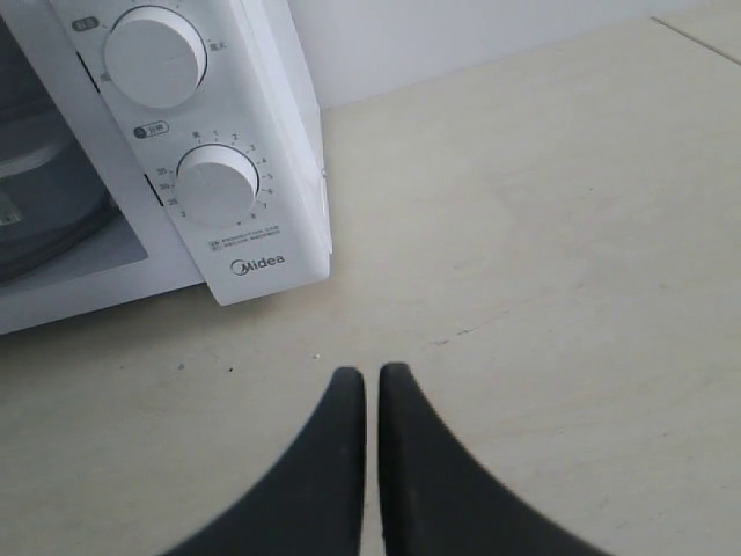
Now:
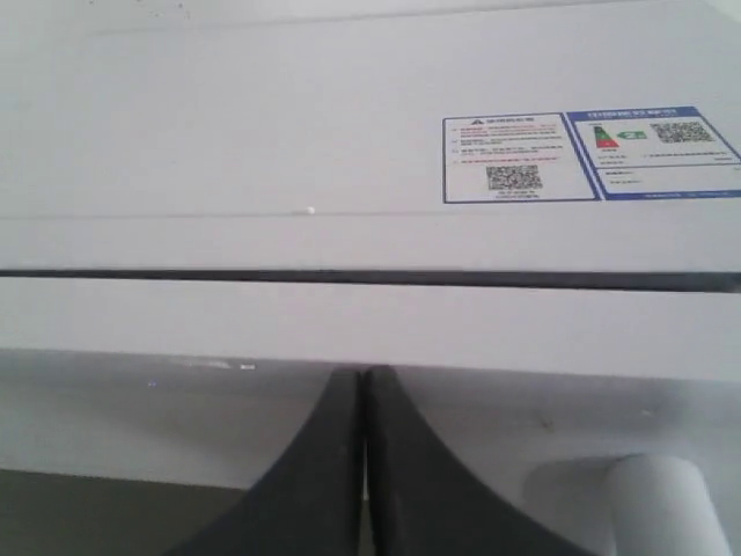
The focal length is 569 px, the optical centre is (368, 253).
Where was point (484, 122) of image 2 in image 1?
out of view
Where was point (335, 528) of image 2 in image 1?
on the gripper
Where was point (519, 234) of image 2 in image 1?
out of view
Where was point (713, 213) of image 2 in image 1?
out of view
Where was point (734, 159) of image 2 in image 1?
out of view
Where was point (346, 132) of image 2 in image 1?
out of view
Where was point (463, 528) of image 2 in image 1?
on the gripper
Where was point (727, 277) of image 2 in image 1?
out of view
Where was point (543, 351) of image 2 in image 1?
out of view
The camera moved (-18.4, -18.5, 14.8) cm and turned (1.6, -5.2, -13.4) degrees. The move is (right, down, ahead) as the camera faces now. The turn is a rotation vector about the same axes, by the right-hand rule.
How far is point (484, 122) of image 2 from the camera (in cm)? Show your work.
In image 1: out of view, so can't triangulate
Depth by eye ~ 21.8 cm
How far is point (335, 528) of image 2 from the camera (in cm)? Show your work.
In image 1: it moves with the camera, so can't triangulate
Depth by eye ~ 6.3 cm
